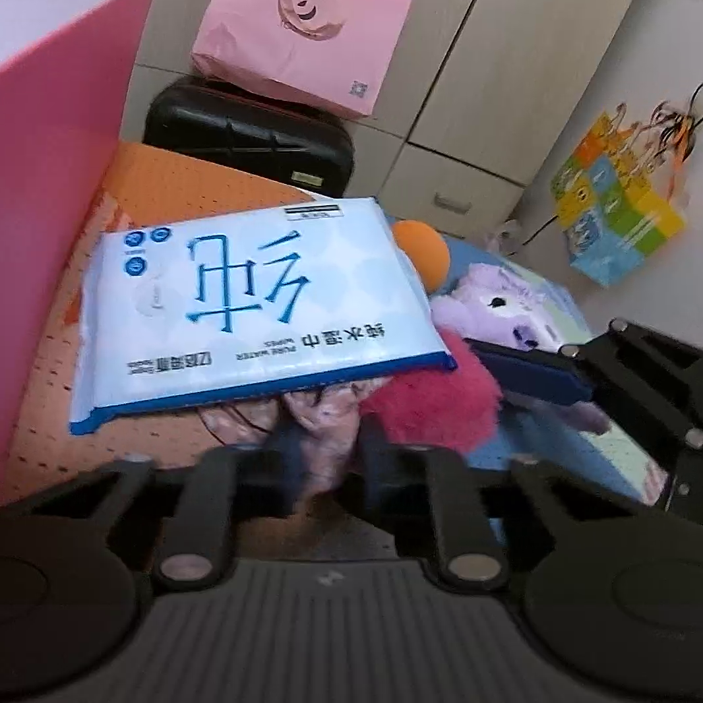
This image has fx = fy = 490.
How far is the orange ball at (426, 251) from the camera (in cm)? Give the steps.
True span ≈ 3.8 cm
Opposite edges: (406, 219), (445, 282)
Span in pixels = √((445 − 406)² + (282 − 219)²) = 74 px
Depth = focal length × true span / span in pixels = 490 × 3.8 / 74 = 25.2 cm
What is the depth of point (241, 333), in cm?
15.2
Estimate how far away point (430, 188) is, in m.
1.08
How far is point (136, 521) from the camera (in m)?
0.08
